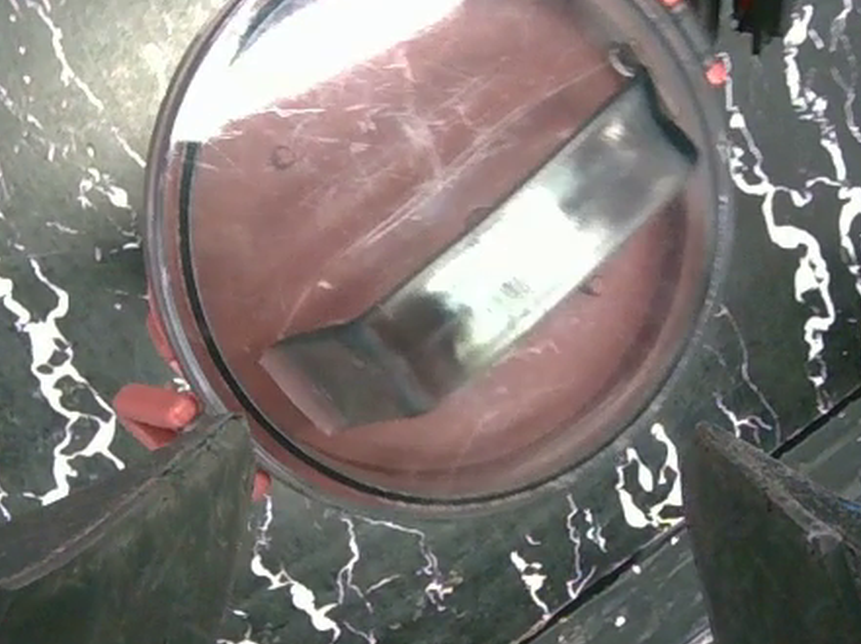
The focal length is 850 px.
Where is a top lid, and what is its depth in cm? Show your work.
Position in the image: (438, 186)
Endpoints: (152, 182), (724, 229)
Size in pixels = √((724 − 152)² + (229 − 182)²) = 574 px
True size ≈ 13.7 cm
Distance = focal length × true size ÷ size in pixels = 850 × 13.7 ÷ 574 = 20.3 cm
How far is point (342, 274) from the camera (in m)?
0.18
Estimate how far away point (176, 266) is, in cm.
17.7
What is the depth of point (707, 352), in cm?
44.7
